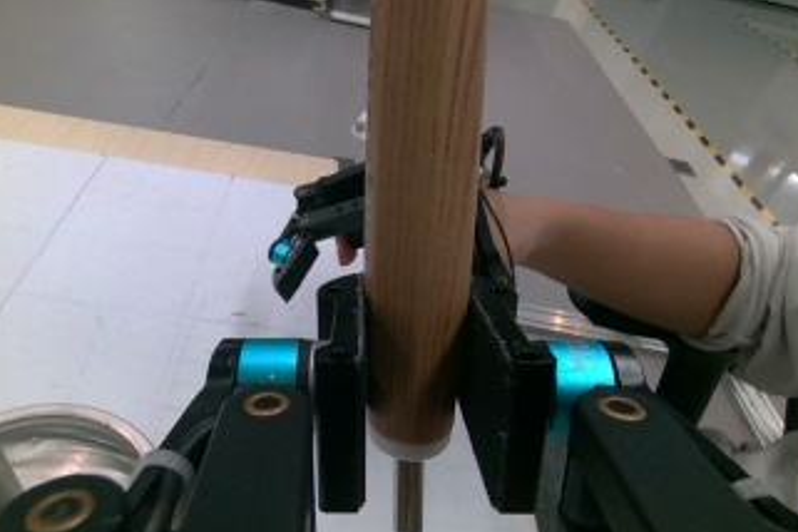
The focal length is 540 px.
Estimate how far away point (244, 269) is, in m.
0.456
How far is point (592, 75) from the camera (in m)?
2.965
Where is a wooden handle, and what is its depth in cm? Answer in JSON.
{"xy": [428, 28], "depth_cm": 7.8}
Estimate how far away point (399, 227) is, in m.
0.087
